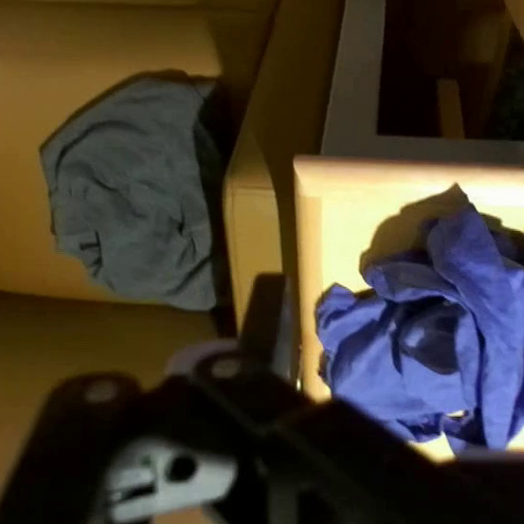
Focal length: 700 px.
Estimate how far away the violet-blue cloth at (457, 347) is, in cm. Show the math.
Actual size ≈ 16.7 cm
Endpoints: (395, 255), (516, 433)
Size in pixels = √((516 − 395)² + (433 − 255)²) = 215 px
Distance from the camera = focal length × actual size ÷ size in pixels = 700 × 16.7 ÷ 215 = 54.4 cm
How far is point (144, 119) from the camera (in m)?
0.86
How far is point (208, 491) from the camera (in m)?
0.12
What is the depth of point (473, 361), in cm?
50.2
